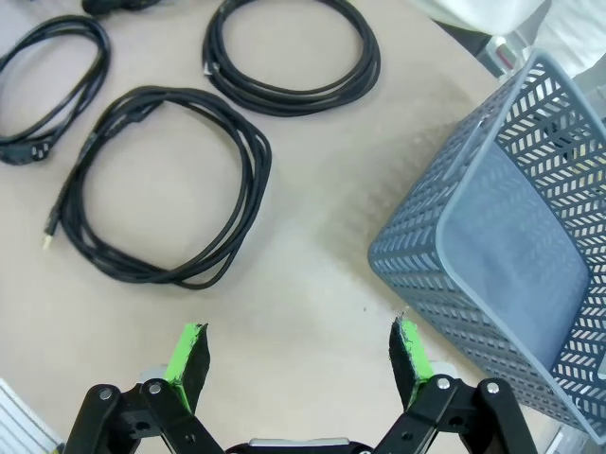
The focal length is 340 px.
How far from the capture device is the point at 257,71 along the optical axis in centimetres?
28.5

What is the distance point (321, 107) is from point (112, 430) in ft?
0.898

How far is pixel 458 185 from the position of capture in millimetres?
166

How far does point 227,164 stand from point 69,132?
15.3 cm

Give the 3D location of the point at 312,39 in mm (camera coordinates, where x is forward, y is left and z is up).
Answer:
(300, -11, 190)

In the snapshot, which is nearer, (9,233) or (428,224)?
(428,224)

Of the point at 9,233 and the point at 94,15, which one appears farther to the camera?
the point at 94,15

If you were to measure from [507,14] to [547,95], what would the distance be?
0.207 metres

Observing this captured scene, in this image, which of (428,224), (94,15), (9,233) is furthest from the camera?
(94,15)

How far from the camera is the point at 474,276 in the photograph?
0.296m

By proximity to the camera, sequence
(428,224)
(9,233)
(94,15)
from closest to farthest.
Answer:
(428,224)
(9,233)
(94,15)

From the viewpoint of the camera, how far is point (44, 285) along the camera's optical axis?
0.232 metres

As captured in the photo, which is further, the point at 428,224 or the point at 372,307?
the point at 372,307

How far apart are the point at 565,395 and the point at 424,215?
6.68 inches

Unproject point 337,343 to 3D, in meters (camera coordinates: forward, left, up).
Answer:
(0.272, -0.029, -0.091)

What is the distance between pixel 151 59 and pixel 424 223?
0.275 metres

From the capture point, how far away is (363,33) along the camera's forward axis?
0.299m

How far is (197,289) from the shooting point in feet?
0.812

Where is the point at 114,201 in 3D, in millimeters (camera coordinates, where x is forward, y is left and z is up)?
(251, 154, 25)

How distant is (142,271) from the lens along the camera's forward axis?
0.785ft

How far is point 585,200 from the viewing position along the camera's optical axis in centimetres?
27.6

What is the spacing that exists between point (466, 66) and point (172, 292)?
1.267 feet

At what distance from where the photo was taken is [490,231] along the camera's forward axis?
306mm
